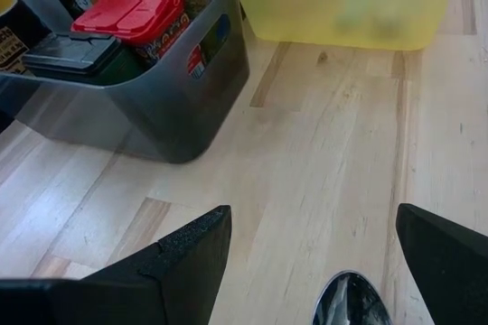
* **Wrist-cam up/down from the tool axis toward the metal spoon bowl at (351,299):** down
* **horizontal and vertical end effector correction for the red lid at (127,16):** left by 10.9 cm, up by 8.1 cm
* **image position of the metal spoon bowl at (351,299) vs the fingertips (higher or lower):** lower
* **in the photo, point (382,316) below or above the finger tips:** below
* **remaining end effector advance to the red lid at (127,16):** 10.1 cm
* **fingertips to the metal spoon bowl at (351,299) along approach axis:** 0.5 cm
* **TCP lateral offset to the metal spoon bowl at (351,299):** right by 1.8 cm
